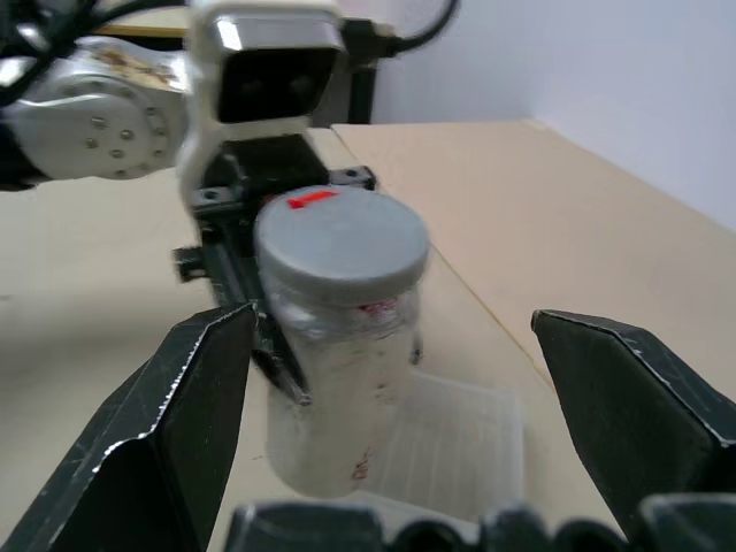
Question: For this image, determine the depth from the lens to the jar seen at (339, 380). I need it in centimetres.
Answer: 13.3cm

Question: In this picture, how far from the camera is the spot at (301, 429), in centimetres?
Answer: 15.2cm

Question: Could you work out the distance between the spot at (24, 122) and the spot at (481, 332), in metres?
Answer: 0.328m

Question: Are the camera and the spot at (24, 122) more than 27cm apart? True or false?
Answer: False

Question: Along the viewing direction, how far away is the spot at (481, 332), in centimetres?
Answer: 37.8cm

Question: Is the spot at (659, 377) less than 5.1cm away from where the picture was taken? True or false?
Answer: False

